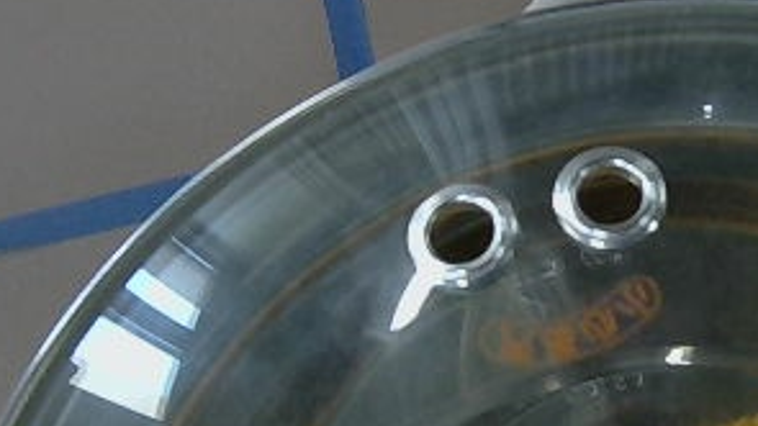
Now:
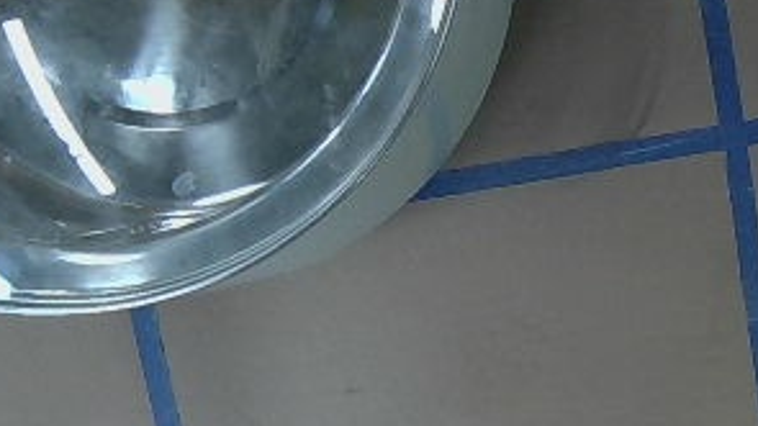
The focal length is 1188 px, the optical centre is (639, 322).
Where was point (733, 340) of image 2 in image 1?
out of view
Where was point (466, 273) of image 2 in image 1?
out of view
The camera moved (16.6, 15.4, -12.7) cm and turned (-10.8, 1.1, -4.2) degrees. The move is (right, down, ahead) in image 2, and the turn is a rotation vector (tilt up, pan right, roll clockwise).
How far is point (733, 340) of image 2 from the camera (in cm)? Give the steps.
Same point in image 1: out of view, so can't triangulate
Depth by eye ≈ 47.8 cm
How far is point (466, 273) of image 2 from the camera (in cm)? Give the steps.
Same point in image 1: out of view, so can't triangulate
Depth by eye ≈ 47.1 cm
